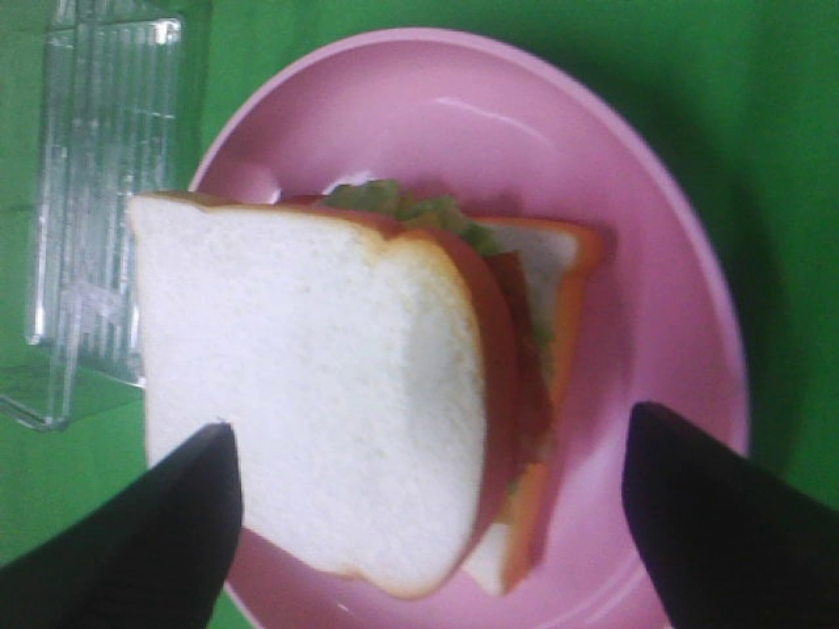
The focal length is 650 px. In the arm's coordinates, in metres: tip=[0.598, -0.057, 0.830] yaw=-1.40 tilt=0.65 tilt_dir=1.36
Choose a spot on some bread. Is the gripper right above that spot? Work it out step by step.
Bread: pixel (345, 334)
Spot straight below the gripper: (544, 388)
Offset right in the picture ≈ -0.047 m
Offset up in the picture ≈ 0.012 m
Picture right, in the arm's axes = (cos(yaw), sin(yaw)) = (cos(-1.40), sin(-1.40)) = (0.170, -0.985)
Picture up, in the arm's axes = (-sin(yaw), cos(yaw)) = (0.985, 0.170)
Move = offset right × picture right + offset up × picture up = -0.047 × (0.170, -0.985) + 0.012 × (0.985, 0.170) = (0.004, 0.048) m
Target = tip + move = (0.598, -0.057) + (0.004, 0.048) = (0.602, -0.009) m
Distance to move = √(0.004² + 0.048²) = 0.048 m
Lined up (within 0.02 m)? 0.048 ≥ 0.02, so no
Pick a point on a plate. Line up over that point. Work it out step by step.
Plate: pixel (455, 112)
Spot straight below the gripper: (544, 388)
Offset right in the picture ≈ -0.046 m
Offset up in the picture ≈ 0.075 m
Picture right, in the arm's axes = (cos(yaw), sin(yaw)) = (cos(-1.40), sin(-1.40)) = (0.170, -0.985)
Picture up, in the arm's axes = (-sin(yaw), cos(yaw)) = (0.985, 0.170)
Move = offset right × picture right + offset up × picture up = -0.046 × (0.170, -0.985) + 0.075 × (0.985, 0.170) = (0.066, 0.058) m
Target = tip + move = (0.598, -0.057) + (0.066, 0.058) = (0.664, 0.001) m
Distance to move = √(0.066² + 0.058²) = 0.088 m
Lined up before the move (within 0.02 m)? 0.088 ≥ 0.02, so no
